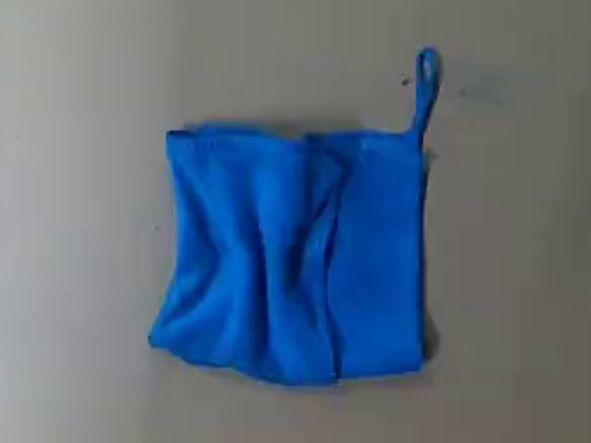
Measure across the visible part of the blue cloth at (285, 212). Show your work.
True size ≈ 14.1 cm
Edges: (176, 206), (420, 220)
Apparent size = √((420 - 176)² + (220 - 206)²) = 244 px
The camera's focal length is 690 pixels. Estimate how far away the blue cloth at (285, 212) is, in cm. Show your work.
Depth = focal length · true size / apparent size = 690 · 14.1 / 244 = 39.9 cm
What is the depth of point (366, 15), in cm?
37.9
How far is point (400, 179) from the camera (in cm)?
39.4
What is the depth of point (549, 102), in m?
0.387
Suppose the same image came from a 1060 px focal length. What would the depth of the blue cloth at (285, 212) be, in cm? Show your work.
Depth = focal length · true size / apparent size = 1060 · 14.1 / 244 = 61.3 cm
